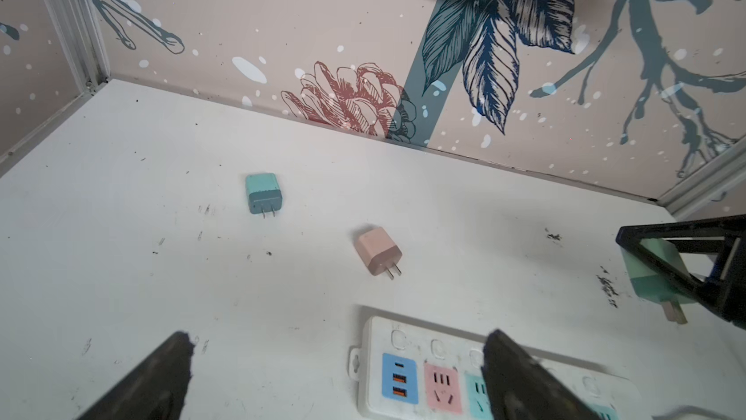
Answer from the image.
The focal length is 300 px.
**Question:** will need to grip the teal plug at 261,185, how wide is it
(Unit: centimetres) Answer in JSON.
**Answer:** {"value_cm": 4.2}

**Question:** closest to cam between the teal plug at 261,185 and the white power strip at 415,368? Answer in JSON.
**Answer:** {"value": "white power strip"}

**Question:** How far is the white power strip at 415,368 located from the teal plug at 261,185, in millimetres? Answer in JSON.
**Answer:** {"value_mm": 260}

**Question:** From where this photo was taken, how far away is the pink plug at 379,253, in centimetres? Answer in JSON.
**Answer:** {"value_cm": 36.6}

